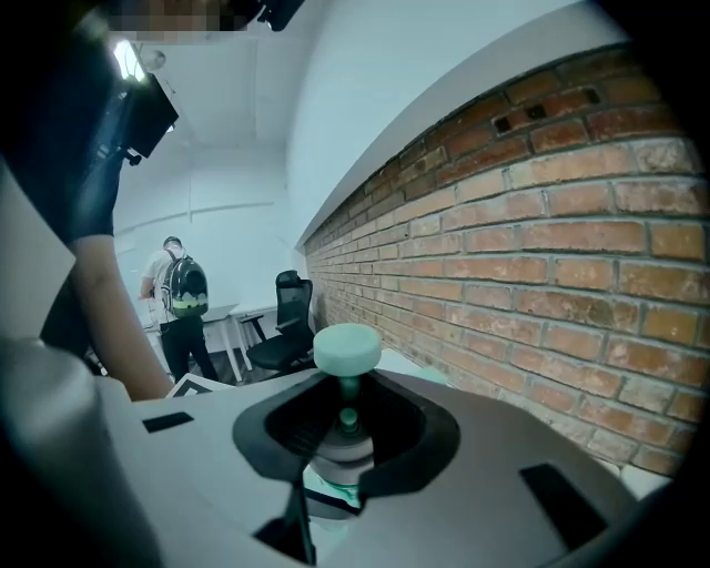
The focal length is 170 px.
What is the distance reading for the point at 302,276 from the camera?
2.313 meters

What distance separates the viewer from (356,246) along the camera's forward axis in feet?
2.761

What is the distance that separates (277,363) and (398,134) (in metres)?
1.443

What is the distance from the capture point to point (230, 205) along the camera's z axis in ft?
6.149

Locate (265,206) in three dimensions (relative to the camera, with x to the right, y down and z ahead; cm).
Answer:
(-119.7, -113.5, 207.5)

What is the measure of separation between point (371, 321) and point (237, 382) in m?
1.740

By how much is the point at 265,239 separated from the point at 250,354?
5.066 feet

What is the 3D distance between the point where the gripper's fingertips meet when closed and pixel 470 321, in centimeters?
38.2

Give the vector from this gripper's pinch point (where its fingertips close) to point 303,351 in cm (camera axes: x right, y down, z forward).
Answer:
(-40.7, 50.5, 127.6)

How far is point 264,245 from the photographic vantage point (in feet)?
6.974

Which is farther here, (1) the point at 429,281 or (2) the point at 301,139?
(2) the point at 301,139

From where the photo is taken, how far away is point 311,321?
2327mm

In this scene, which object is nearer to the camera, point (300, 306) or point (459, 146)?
point (459, 146)

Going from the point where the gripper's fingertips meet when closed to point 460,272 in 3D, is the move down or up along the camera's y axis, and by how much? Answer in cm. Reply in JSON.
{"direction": "up", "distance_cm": 8.9}

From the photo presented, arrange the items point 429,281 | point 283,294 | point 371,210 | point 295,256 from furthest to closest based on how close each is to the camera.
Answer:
point 295,256 → point 283,294 → point 371,210 → point 429,281

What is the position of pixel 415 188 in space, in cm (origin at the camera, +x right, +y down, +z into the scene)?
(19.3, -29.6, 43.7)

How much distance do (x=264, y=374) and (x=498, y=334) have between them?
2.085 metres

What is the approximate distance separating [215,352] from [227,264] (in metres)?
1.293

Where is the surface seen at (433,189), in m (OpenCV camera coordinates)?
(0.221, -0.264, 0.384)

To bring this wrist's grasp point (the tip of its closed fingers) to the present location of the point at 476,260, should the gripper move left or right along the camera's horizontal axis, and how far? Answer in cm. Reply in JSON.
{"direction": "right", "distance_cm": 28.7}

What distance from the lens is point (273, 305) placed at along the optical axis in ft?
5.820

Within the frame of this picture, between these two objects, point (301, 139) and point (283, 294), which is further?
point (283, 294)

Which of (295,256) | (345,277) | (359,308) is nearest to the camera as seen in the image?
(359,308)

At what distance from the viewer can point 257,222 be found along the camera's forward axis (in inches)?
81.06

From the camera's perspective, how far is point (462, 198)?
0.319 m

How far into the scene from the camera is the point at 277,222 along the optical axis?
7.107 feet

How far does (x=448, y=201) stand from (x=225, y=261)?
2493 millimetres
